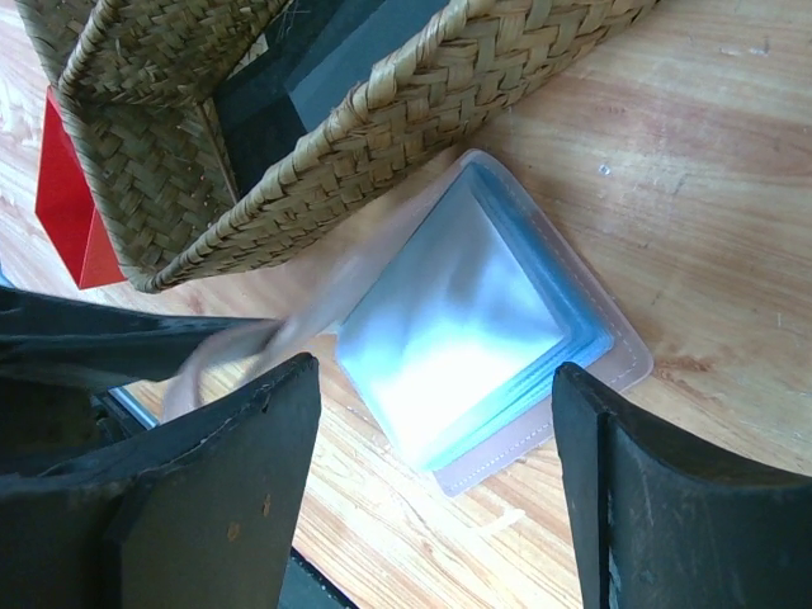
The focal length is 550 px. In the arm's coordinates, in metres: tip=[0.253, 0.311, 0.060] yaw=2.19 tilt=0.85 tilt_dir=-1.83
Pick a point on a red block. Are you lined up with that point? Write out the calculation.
Red block: pixel (67, 215)
Where the gripper would land, going straight down: (494, 338)
Offset right in the image ≈ -0.308 m
Offset up in the image ≈ 0.023 m
Image right, in the arm's axes = (cos(yaw), sin(yaw)) = (cos(2.19), sin(2.19)) = (-0.580, 0.814)
Image up, in the arm's axes = (-sin(yaw), cos(yaw)) = (-0.814, -0.580)
Move = offset right · image right + offset up · image up = -0.308 · (-0.580, 0.814) + 0.023 · (-0.814, -0.580) = (0.160, -0.264) m
Target = tip + move = (0.253, 0.311) + (0.160, -0.264) = (0.413, 0.047) m
Distance to move = √(0.160² + (-0.264)²) = 0.309 m
Lined up (within 0.02 m)? 0.309 ≥ 0.02, so no
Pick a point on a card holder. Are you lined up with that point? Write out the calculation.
Card holder: pixel (459, 303)
Where the gripper would land, going straight down: (494, 338)
Offset right in the image ≈ -0.015 m
Offset up in the image ≈ 0.008 m
Image right, in the arm's axes = (cos(yaw), sin(yaw)) = (cos(2.19), sin(2.19)) = (-0.580, 0.814)
Image up, in the arm's axes = (-sin(yaw), cos(yaw)) = (-0.814, -0.580)
Move = offset right · image right + offset up · image up = -0.015 · (-0.580, 0.814) + 0.008 · (-0.814, -0.580) = (0.002, -0.017) m
Target = tip + move = (0.253, 0.311) + (0.002, -0.017) = (0.255, 0.294) m
Distance to move = √(0.002² + (-0.017)²) = 0.017 m
Lined up (within 0.02 m)? 0.017 < 0.02, so yes
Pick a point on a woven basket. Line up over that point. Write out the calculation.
Woven basket: pixel (138, 56)
Where the gripper would land, going straight down: (494, 338)
Offset right in the image ≈ -0.138 m
Offset up in the image ≈ 0.094 m
Image right, in the arm's axes = (cos(yaw), sin(yaw)) = (cos(2.19), sin(2.19)) = (-0.580, 0.814)
Image up, in the arm's axes = (-sin(yaw), cos(yaw)) = (-0.814, -0.580)
Move = offset right · image right + offset up · image up = -0.138 · (-0.580, 0.814) + 0.094 · (-0.814, -0.580) = (0.004, -0.167) m
Target = tip + move = (0.253, 0.311) + (0.004, -0.167) = (0.257, 0.144) m
Distance to move = √(0.004² + (-0.167)²) = 0.167 m
Lined up already (within 0.02 m)? 0.167 ≥ 0.02, so no
